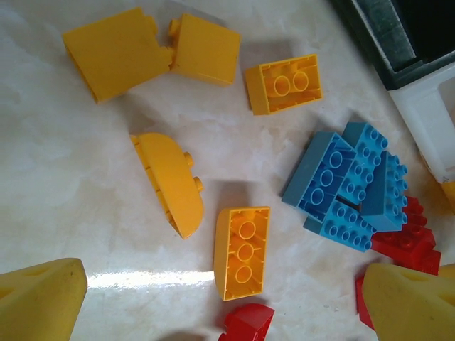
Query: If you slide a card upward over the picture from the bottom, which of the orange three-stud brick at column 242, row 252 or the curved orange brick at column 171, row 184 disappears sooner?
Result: the orange three-stud brick
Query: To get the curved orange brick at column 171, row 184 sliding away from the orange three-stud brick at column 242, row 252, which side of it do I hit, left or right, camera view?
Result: right
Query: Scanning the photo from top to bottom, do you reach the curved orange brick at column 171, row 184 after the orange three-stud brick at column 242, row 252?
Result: no
